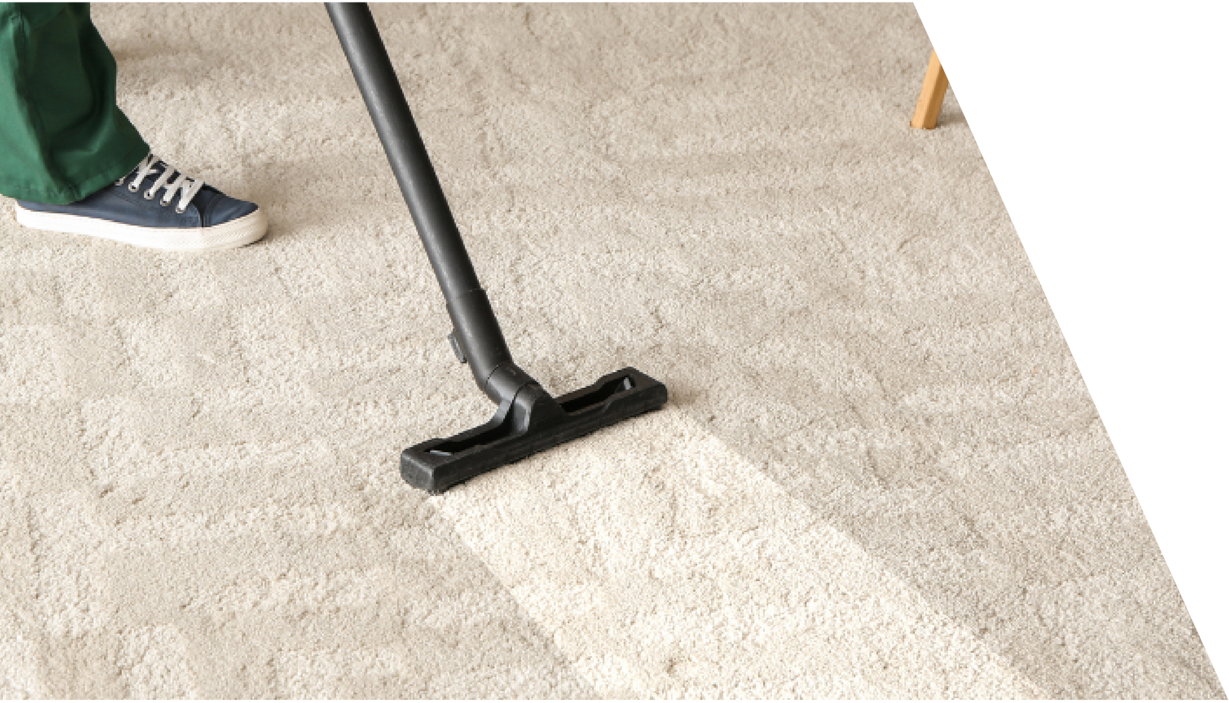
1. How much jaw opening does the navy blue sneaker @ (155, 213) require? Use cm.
around 10.4 cm
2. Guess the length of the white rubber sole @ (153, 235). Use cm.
around 27.8 cm
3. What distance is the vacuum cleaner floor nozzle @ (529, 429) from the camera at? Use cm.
around 186.5 cm
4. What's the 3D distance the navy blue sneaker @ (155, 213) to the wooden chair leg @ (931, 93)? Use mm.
around 978 mm
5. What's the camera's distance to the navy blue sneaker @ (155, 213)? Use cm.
around 216.0 cm
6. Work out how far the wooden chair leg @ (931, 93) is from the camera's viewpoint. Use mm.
around 2427 mm
